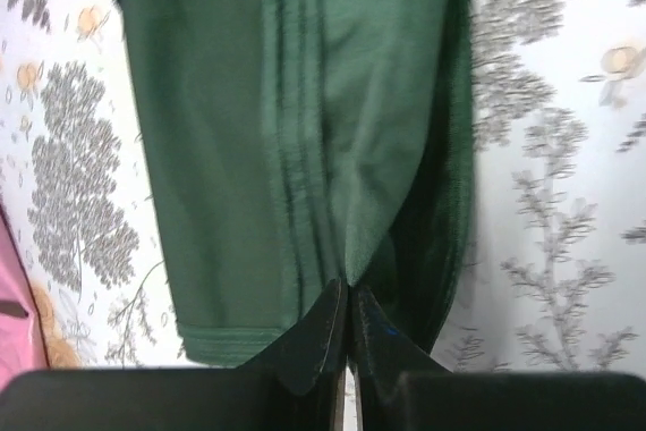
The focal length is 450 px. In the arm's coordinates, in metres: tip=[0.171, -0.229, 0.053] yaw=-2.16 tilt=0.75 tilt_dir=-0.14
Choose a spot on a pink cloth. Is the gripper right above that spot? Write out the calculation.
Pink cloth: pixel (20, 337)
Going straight down, the gripper lands at: (384, 265)
Error right in the image ≈ -0.252 m
Error up in the image ≈ -0.078 m
Image right, in the arm's axes = (cos(yaw), sin(yaw)) = (cos(-2.16), sin(-2.16)) = (-0.556, -0.831)
Image up, in the arm's axes = (-sin(yaw), cos(yaw)) = (0.831, -0.556)
Move = error right · image right + error up · image up = -0.252 · (-0.556, -0.831) + (-0.078) · (0.831, -0.556) = (0.075, 0.253) m
Goal = tip + move = (0.171, -0.229) + (0.075, 0.253) = (0.246, 0.024) m
Length of the move = √(0.075² + 0.253²) = 0.264 m
Lined up (within 0.02 m)? 0.264 ≥ 0.02, so no
